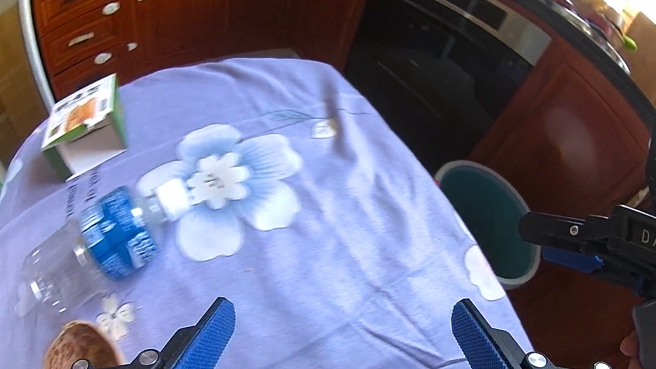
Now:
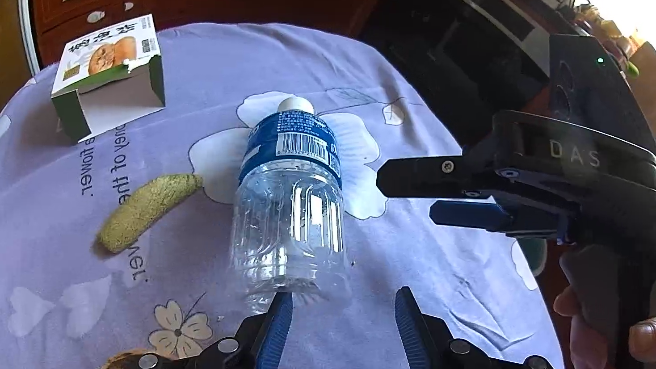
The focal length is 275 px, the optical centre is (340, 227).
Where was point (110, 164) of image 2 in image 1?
[86, 196]
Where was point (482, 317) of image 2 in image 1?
[402, 331]
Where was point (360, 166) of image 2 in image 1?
[274, 182]
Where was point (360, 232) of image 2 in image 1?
[259, 243]
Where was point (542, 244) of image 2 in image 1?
[534, 247]
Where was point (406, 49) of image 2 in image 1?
[391, 60]
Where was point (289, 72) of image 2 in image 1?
[231, 104]
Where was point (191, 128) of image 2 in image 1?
[142, 165]
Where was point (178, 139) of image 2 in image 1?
[132, 174]
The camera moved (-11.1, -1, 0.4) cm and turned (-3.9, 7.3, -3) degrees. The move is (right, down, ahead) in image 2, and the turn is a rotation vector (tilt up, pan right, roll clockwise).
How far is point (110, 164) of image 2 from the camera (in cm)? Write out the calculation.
Match in image 1: (86, 196)
Lens distortion: too large to triangulate
Depth ≈ 15.3 cm
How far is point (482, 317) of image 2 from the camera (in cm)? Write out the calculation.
Match in image 1: (402, 331)
Lens distortion: too large to triangulate
Depth ≈ 22.0 cm
